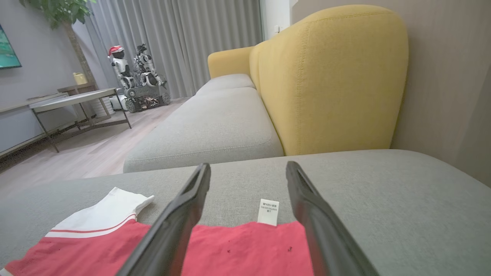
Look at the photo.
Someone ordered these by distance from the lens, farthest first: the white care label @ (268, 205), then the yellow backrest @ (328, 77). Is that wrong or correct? wrong
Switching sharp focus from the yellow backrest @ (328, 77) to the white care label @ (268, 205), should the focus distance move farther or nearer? nearer
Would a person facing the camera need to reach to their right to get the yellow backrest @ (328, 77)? no
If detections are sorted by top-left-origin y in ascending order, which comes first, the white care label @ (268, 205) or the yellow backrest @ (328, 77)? the yellow backrest
